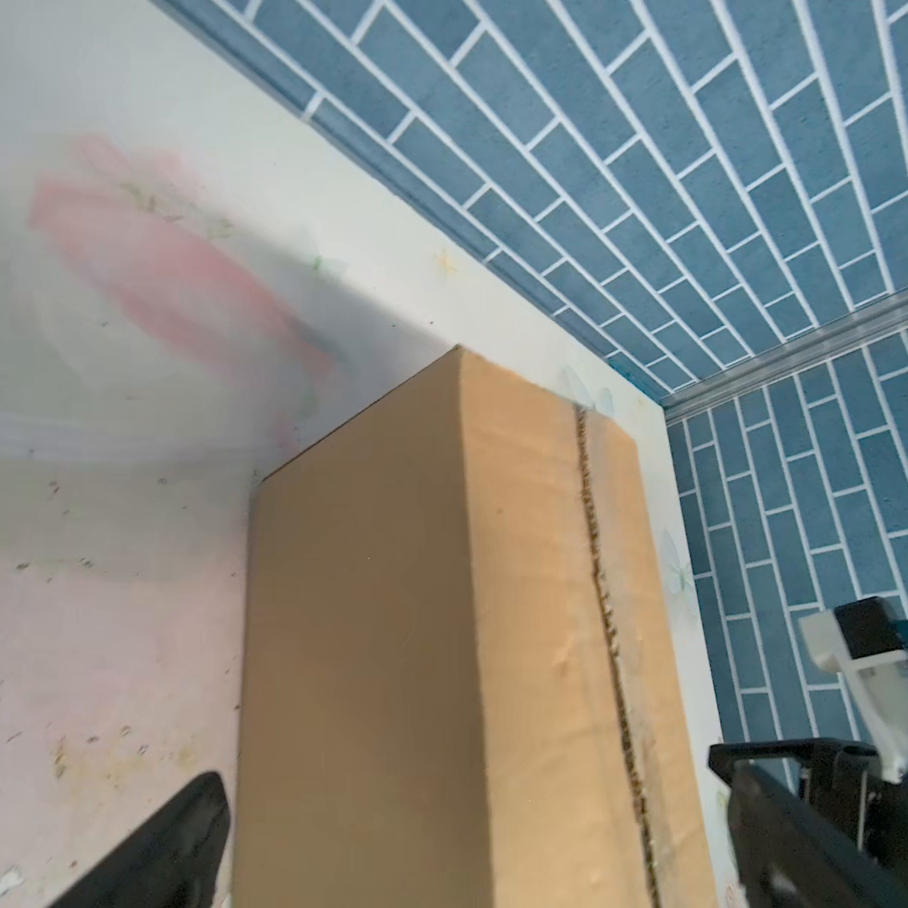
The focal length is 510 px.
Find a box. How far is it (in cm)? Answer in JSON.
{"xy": [466, 764], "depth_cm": 14.2}
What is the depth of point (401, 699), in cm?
16.7
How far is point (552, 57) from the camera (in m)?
0.398
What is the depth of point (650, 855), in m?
0.177
